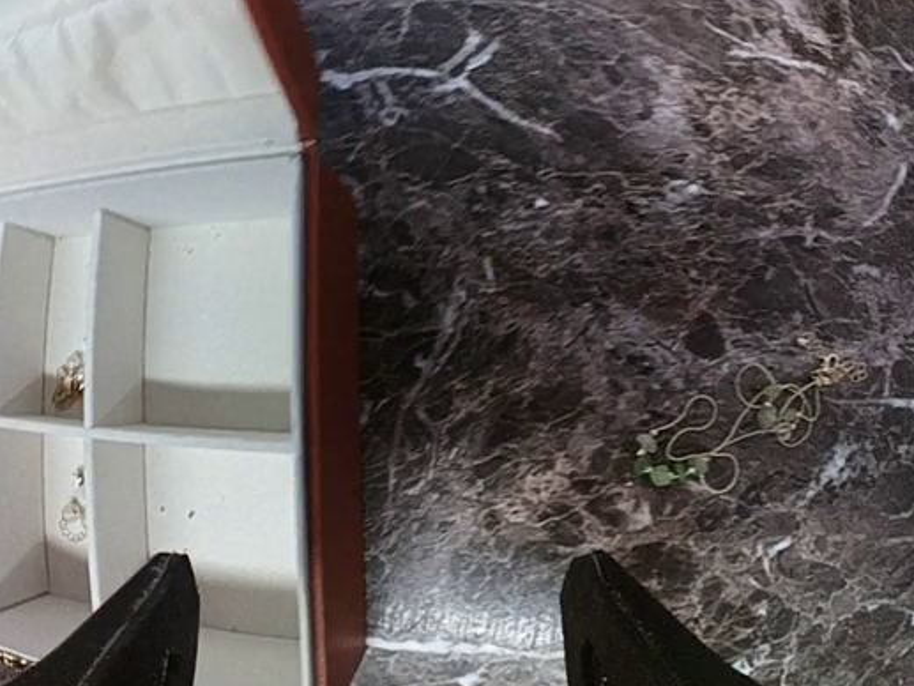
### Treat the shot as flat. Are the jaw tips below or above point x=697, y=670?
above

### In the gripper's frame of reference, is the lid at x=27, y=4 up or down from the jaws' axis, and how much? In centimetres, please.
9.7 centimetres up

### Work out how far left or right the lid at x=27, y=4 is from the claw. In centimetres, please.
9.8 centimetres left

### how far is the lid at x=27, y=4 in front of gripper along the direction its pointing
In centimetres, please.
9.4 centimetres

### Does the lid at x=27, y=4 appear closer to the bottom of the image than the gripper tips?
no

